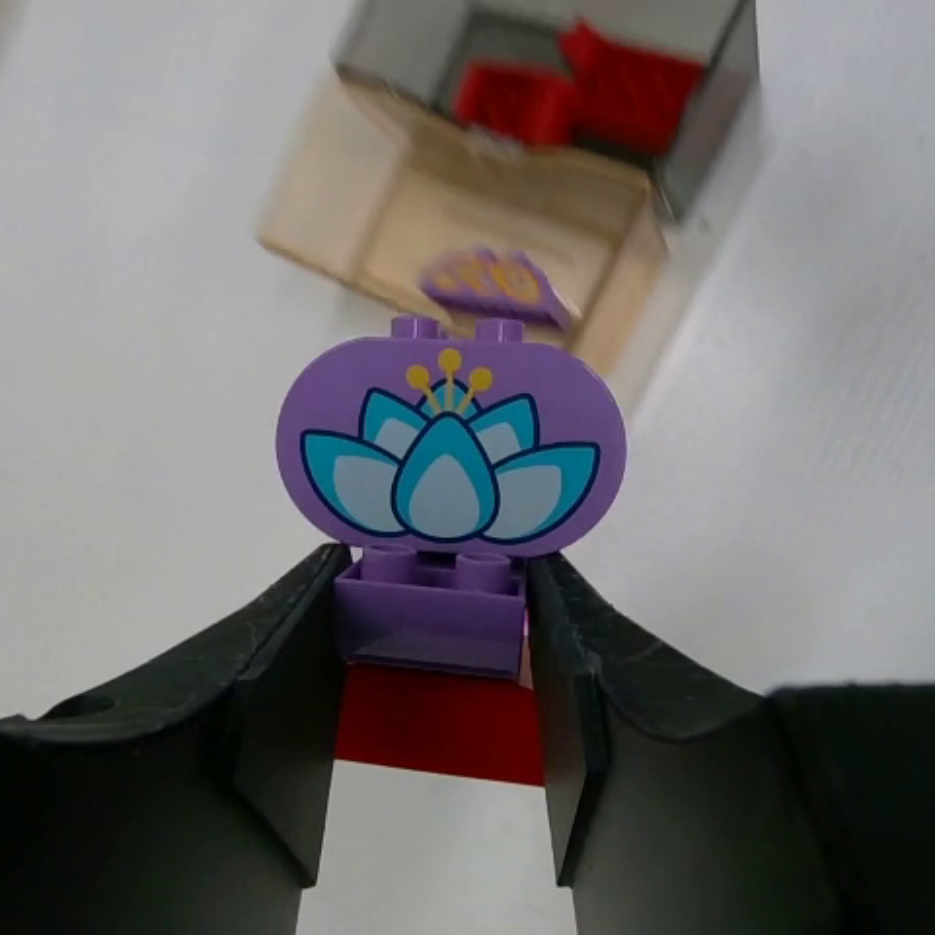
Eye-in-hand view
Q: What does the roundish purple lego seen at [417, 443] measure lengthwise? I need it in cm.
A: 6.4
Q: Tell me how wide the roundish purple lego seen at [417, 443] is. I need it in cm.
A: 3.9
